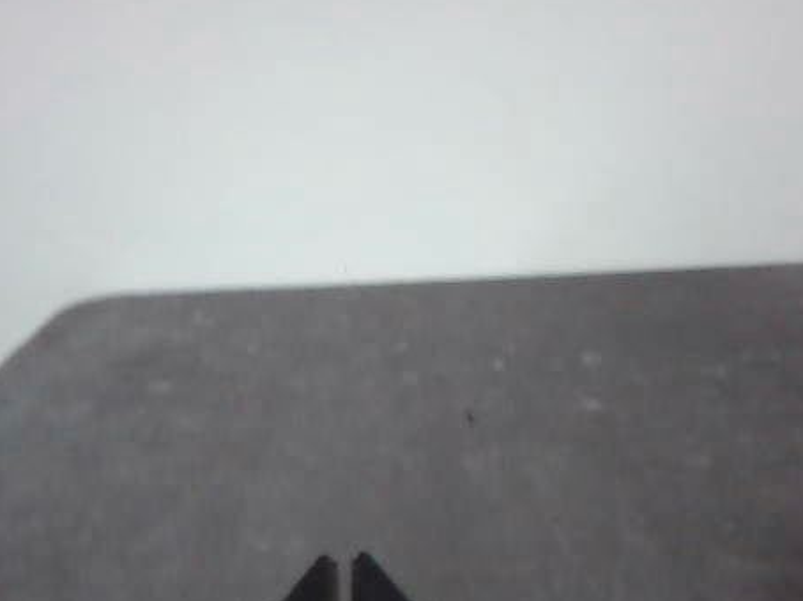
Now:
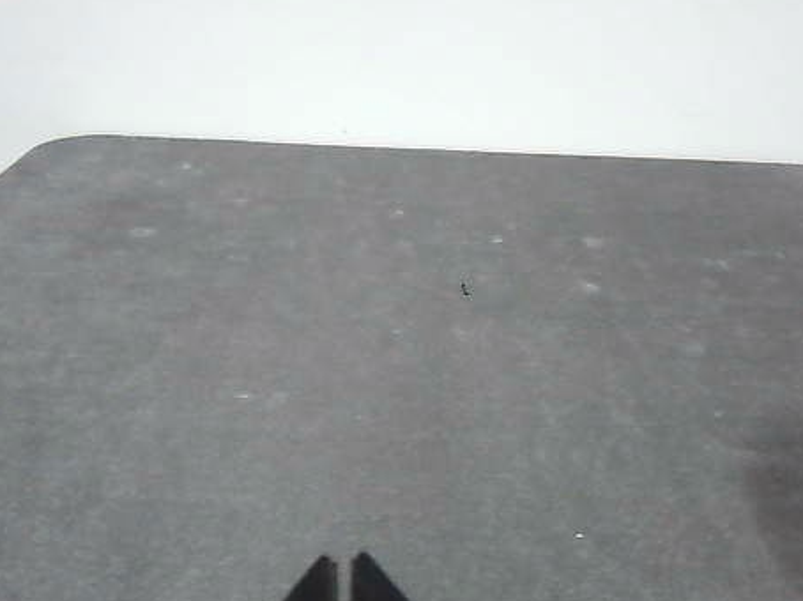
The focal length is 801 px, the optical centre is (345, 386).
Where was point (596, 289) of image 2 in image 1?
[598, 406]
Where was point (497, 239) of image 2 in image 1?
[498, 364]
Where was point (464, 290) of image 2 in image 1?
[469, 419]
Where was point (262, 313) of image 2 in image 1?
[277, 458]
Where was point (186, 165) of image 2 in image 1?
[199, 317]
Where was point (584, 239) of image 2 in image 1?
[583, 357]
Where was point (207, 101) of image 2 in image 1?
[216, 257]
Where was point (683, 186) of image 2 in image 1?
[674, 296]
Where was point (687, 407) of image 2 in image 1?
[698, 522]
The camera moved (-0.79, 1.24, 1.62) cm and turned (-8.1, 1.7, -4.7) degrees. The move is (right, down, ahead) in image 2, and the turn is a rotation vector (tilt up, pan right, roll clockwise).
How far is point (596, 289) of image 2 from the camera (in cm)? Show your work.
Match in image 1: (598, 406)
Lens distortion: small
Without the rotation = (598, 406) rotated by (8.1, -1.7, 4.7) degrees = (575, 312)
Parallax in y = 312 - 289 = 23 px
Pixels from centre = 312 - 386 = -74 px
Depth = (focal length * move down - pixels from centre * move ahead) / parallax = (801 * 1.24 - (-74) * 1.62) / 23 = (993.24 - (-119.88)) / 23 = 1113.12 / 23 = 48.4 cm
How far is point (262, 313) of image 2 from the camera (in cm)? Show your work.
Match in image 1: (277, 458)
Lens distortion: small
Without the rotation = (277, 458) rotated by (8.1, -1.7, 4.7) degrees = (252, 338)
Parallax in y = 338 - 313 = 25 px
Pixels from centre = 338 - 386 = -48 px
Depth = (focal length * move down - pixels from centre * move ahead) / parallax = (801 * 1.24 - (-48) * 1.62) / 25 = (993.24 - (-77.76)) / 25 = 1071 / 25 = 42.8 cm
